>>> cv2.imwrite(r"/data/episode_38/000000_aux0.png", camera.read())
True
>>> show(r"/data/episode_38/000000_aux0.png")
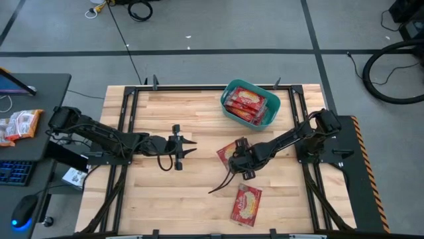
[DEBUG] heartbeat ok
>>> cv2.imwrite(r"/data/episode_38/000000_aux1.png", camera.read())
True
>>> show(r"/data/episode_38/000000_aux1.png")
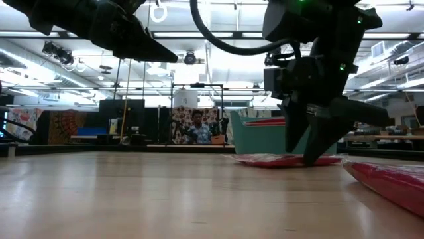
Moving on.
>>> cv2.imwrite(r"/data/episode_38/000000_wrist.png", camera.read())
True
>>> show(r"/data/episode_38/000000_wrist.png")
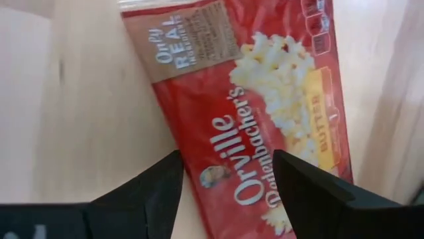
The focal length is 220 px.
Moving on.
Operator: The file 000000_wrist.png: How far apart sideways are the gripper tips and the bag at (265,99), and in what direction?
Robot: Just about 18 mm right.
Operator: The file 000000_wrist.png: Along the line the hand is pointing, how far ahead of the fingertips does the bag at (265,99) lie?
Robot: 13 mm.
